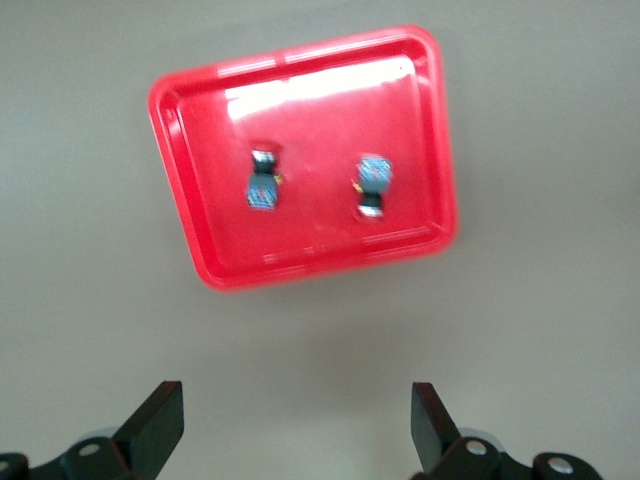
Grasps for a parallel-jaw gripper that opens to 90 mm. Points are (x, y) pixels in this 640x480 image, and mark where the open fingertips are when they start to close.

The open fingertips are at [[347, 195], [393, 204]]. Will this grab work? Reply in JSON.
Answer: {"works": true}

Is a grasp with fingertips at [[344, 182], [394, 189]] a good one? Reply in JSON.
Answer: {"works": true}

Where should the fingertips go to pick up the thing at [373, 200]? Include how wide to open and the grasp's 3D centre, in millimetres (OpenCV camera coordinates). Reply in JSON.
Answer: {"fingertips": [[347, 187], [391, 190]], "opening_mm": 56, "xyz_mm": [58, -68, 483]}

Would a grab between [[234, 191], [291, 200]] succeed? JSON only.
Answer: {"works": true}

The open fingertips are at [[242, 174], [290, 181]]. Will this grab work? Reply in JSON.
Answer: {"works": true}

